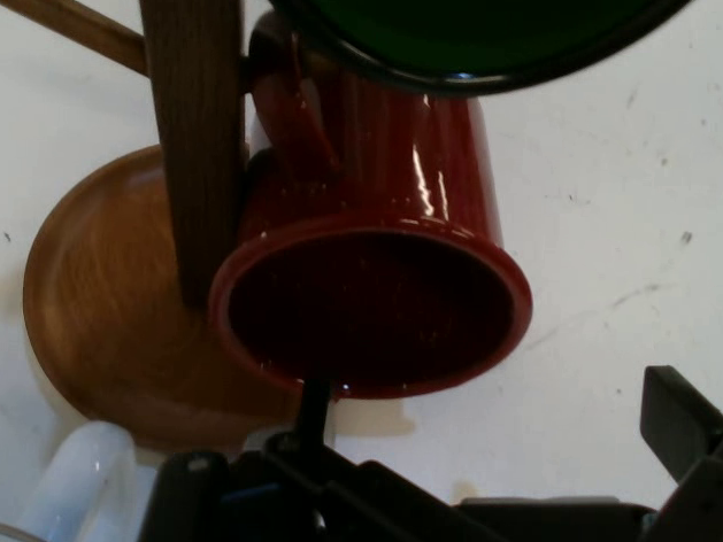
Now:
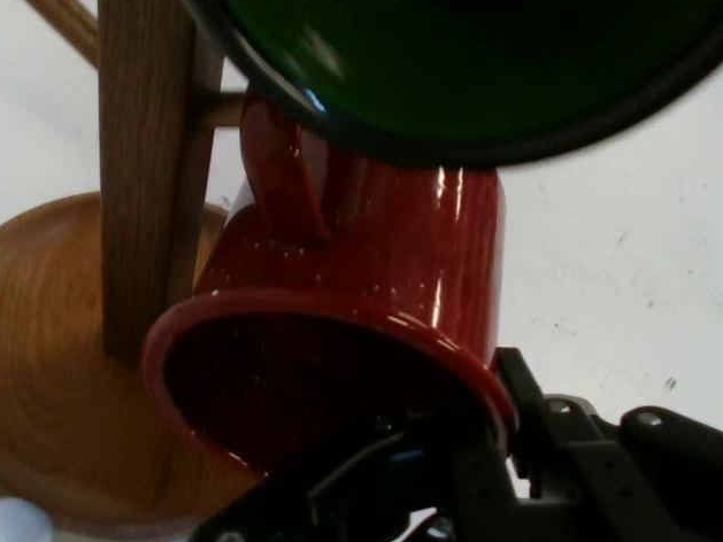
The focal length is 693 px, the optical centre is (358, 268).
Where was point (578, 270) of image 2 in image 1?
[589, 139]
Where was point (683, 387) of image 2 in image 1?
[699, 239]
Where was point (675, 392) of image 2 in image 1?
[691, 244]
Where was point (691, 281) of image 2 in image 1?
[704, 132]
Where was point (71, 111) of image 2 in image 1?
[76, 58]
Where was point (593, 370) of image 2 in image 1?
[609, 235]
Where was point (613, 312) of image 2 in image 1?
[626, 176]
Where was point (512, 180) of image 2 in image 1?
hidden
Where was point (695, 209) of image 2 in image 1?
[707, 56]
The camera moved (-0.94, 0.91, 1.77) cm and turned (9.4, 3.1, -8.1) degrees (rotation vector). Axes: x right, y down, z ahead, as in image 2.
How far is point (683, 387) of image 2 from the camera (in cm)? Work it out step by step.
Same point in image 1: (699, 239)
Lens distortion: small
Without the rotation = (699, 239) rotated by (-9.4, -3.1, 8.1) degrees = (650, 397)
Disparity in x = 650 - 683 = -33 px
Pixels from centre = 650 - 358 = 292 px
Depth = (focal length * move right - pixels from centre * move ahead) / disparity = (693 * (-0.94) - 292 * 1.77) / (-33) = (-651.42 - 516.84) / (-33) = -1168.26 / (-33) = 35.4 cm
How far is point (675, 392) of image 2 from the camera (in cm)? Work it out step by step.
Same point in image 1: (691, 244)
Lens distortion: small
Without the rotation = (691, 244) rotated by (-9.4, -3.1, 8.1) degrees = (642, 401)
Disparity in x = 642 - 675 = -33 px
Pixels from centre = 642 - 358 = 284 px
Depth = (focal length * move right - pixels from centre * move ahead) / disparity = (693 * (-0.94) - 284 * 1.77) / (-33) = (-651.42 - 502.68) / (-33) = -1154.1 / (-33) = 35.0 cm
